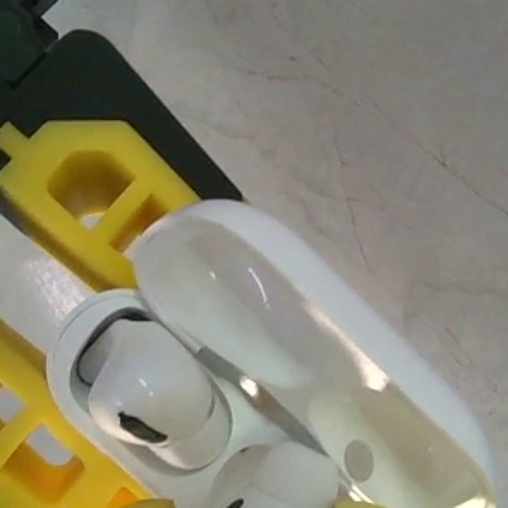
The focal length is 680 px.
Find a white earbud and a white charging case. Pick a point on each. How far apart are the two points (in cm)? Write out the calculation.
White earbud: at (157, 400), depth: about 8.6 cm
White charging case: at (309, 366), depth: about 9.0 cm
Offset across the image: about 2.0 cm
Depth offset = 9.0 - 8.6 = 0.4 cm
Distance = sqrt(offset across the image^2 + depth offset^2) = sqrt(2.0^2 + 0.4^2) = 2.0 cm
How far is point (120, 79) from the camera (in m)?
0.097
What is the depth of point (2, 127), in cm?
9.1
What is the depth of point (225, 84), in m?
0.288
